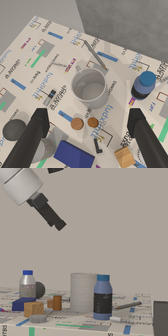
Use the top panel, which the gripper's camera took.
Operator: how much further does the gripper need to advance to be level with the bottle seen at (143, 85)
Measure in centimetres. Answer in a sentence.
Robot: For the fingertips to be even with the bottle seen at (143, 85), the arm must advance 13.1 cm.
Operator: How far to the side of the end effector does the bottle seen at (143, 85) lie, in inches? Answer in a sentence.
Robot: The arm's lateral step to align the jaws with the bottle seen at (143, 85) is 4.4 in right.
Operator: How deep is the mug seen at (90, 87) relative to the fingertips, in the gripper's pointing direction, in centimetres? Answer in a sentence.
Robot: The forward offset of the mug seen at (90, 87) from the gripper's fingertips along the gripper's pointing direction is 23.3 cm.
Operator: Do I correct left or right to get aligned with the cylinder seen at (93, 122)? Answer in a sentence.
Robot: The lateral correction needed for the cylinder seen at (93, 122) is to the right.
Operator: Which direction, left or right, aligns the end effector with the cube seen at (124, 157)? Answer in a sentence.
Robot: With respect to the fingers, the cube seen at (124, 157) is located on the right.
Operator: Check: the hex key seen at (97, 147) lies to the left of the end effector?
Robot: no
